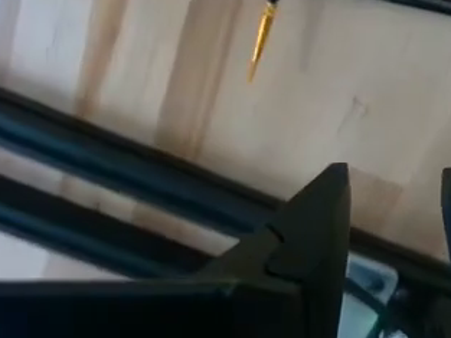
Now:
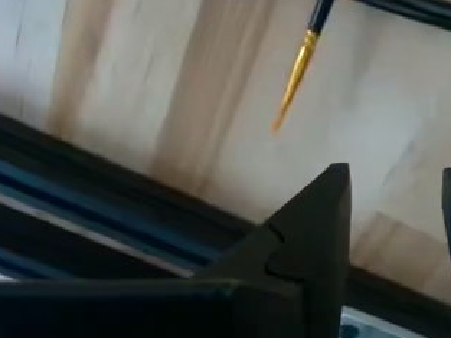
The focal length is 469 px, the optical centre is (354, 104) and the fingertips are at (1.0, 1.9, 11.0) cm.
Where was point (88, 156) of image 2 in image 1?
[105, 132]
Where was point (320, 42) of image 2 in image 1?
[277, 12]
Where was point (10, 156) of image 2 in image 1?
[44, 131]
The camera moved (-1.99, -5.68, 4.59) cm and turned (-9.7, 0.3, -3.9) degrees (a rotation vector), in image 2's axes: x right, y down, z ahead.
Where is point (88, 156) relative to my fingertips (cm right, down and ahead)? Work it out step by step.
Match in image 1: (105, 132)
Lens distortion: small
Corrected for the turn = (105, 132) rotated by (9.7, -0.3, 3.9) degrees = (101, 35)
Parallax in y = 35 - 156 = -121 px
Pixels from centre = 35 - 104 = -69 px
Depth = (focal length × move down - pixels from centre × move ahead) / parallax = (469 × (-5.68) - (-69) × 4.59) / (-121) = (-2663.92 - (-316.71)) / (-121) = -2347.21 / (-121) = 19.4 cm
Right of the camera ≈ -11.2 cm
Down from the camera ≈ 2.1 cm
Offset = (right, down, depth) - fingertips = (-11.2, 2.1, 19.4) - (1.0, 1.9, 11.0) = (-12.2, 0.2, 8.4) cm
Would the fingertips close on that exact spot? no
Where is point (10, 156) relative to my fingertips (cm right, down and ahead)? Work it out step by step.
Match in image 1: (44, 131)
Lens distortion: small
Corrected for the turn = (44, 131) rotated by (9.7, -0.3, 3.9) degrees = (39, 30)
Parallax in y = 30 - 156 = -126 px
Pixels from centre = 30 - 104 = -74 px
Depth = (focal length × move down - pixels from centre × move ahead) / parallax = (469 × (-5.68) - (-74) × 4.59) / (-126) = (-2663.92 - (-339.66)) / (-126) = -2324.26 / (-126) = 18.4 cm
Right of the camera ≈ -13.7 cm
Down from the camera ≈ 2.0 cm
Offset = (right, down, depth) - fingertips = (-13.7, 2.0, 18.4) - (1.0, 1.9, 11.0) = (-14.7, 0.1, 7.4) cm
Would the fingertips close on that exact spot? no
